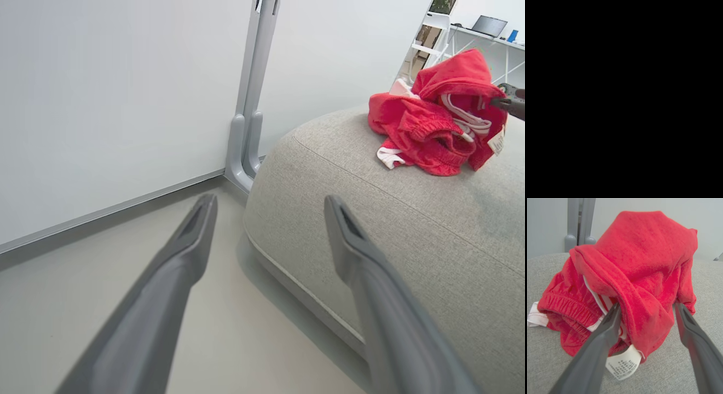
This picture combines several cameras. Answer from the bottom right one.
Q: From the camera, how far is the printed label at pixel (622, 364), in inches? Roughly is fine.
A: 5 in
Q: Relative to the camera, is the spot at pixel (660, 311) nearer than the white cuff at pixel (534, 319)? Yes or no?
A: Yes
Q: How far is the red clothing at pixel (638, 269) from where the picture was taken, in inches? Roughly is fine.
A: 4 in
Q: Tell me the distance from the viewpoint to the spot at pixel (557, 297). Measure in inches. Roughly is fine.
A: 5 in
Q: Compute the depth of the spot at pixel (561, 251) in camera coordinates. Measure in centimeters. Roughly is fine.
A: 55 cm
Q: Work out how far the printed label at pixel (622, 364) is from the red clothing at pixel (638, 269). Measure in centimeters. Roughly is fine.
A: 9 cm
